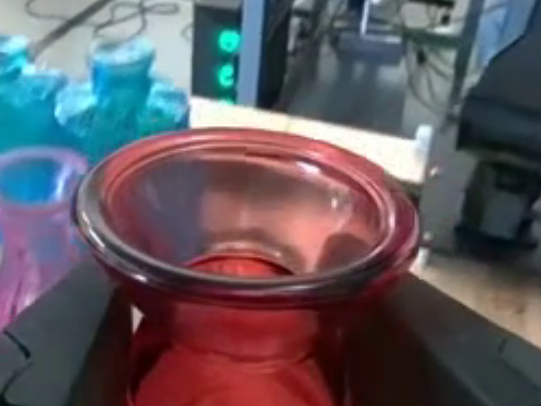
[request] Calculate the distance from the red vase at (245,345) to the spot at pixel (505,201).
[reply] Approximately 21.1 in.
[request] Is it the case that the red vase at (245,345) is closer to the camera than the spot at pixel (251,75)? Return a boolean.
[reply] True
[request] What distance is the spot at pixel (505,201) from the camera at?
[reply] Approximately 23.2 in.
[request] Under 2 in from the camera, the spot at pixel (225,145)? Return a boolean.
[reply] False
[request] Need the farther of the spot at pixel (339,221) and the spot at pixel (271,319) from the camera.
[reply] Looks like the spot at pixel (339,221).
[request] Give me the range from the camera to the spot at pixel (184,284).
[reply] 3.1 in or so.
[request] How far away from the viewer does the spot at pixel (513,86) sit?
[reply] I'd estimate 21.2 in.
